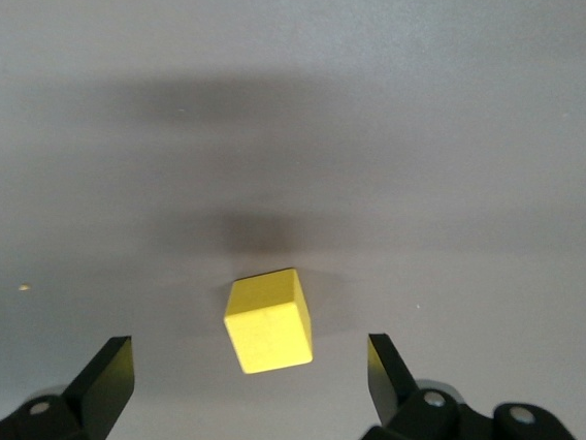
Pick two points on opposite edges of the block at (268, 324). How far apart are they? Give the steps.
Physical size ≈ 6.6 cm
Edge pixels: (257, 276), (278, 368)
Apparent size = √((278 - 257)² + (368 - 276)²) = 94 px
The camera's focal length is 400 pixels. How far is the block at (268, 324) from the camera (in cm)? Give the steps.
Depth = focal length · physical size / apparent size = 400 · 6.6 / 94 = 28.1 cm
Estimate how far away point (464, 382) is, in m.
0.327
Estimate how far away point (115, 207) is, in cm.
29.5
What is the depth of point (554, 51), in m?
0.246
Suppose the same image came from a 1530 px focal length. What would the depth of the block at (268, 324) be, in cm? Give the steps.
Depth = focal length · physical size / apparent size = 1530 · 6.6 / 94 = 107.4 cm
